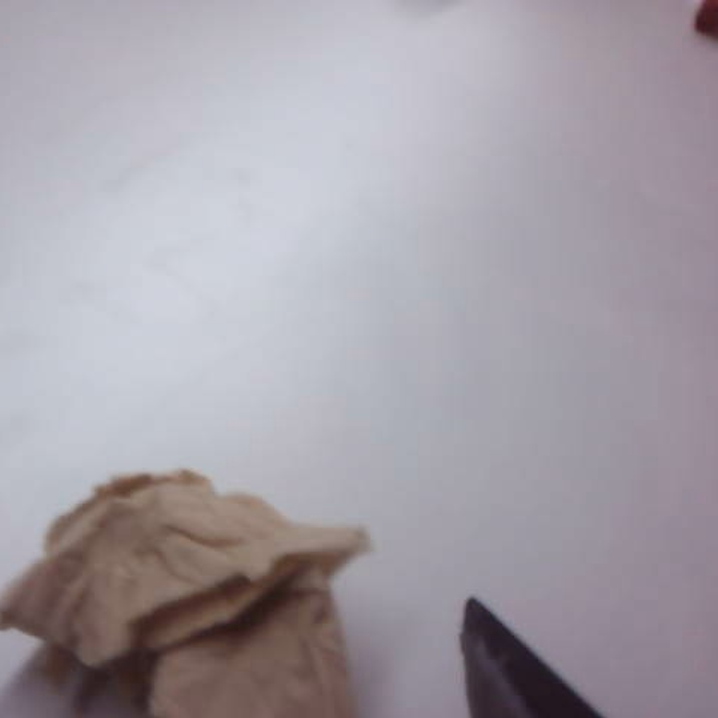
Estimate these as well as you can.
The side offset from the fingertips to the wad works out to 0.4 cm left.
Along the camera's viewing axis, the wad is 12.2 cm out.
